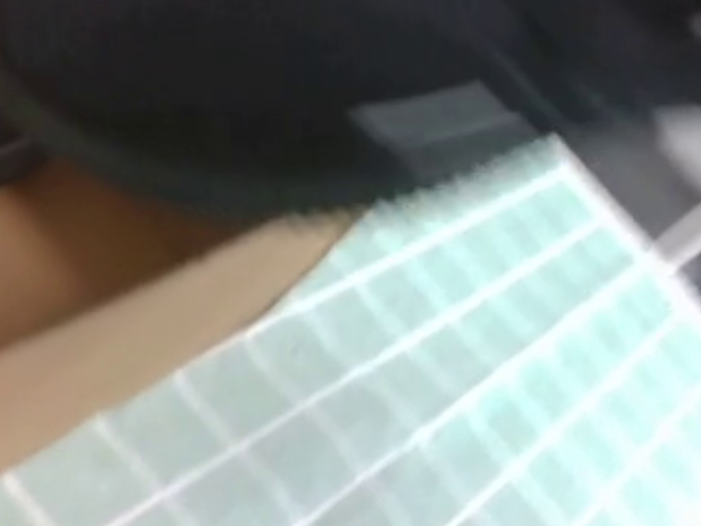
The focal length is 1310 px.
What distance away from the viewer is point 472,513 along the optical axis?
541 millimetres

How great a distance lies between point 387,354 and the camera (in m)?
0.571

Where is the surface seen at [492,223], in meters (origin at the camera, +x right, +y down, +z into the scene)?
(0.075, -0.021, 0.694)

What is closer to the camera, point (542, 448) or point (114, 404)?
point (114, 404)

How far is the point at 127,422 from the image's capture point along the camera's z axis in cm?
45.8

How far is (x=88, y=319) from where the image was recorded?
316 mm

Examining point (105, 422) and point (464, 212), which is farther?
point (464, 212)

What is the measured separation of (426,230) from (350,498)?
0.614 feet

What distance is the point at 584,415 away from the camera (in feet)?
2.089

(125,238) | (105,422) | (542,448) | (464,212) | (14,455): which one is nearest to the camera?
(14,455)

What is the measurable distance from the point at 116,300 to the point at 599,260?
46.4 cm

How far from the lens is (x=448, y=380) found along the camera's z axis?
58.7cm

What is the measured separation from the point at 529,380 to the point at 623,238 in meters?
0.181

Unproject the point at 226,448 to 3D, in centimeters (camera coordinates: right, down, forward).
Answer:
(-4.5, 6.8, 47.8)

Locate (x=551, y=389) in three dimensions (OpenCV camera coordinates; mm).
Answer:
(97, 61, 634)

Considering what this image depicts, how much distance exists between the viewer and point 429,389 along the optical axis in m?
0.574

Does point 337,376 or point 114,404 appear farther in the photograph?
point 337,376

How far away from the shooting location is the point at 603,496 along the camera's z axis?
1.987ft

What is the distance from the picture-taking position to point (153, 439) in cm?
46.1

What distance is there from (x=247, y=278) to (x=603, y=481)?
0.262 m

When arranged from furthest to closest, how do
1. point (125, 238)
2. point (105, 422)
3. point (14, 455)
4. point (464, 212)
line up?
point (464, 212) > point (125, 238) > point (105, 422) > point (14, 455)

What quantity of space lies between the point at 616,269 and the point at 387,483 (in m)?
0.279

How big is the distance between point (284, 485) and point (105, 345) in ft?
0.481
